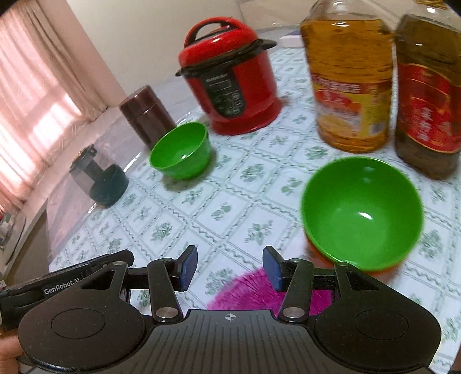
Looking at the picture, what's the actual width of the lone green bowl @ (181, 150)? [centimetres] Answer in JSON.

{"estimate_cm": 12.5}

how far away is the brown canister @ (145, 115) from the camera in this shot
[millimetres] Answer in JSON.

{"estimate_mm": 537}

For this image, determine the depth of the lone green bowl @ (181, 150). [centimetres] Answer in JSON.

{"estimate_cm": 52.4}

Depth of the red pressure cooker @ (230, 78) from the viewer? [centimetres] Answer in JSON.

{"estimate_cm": 40.0}

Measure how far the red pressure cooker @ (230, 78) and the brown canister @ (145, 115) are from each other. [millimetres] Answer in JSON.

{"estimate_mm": 274}

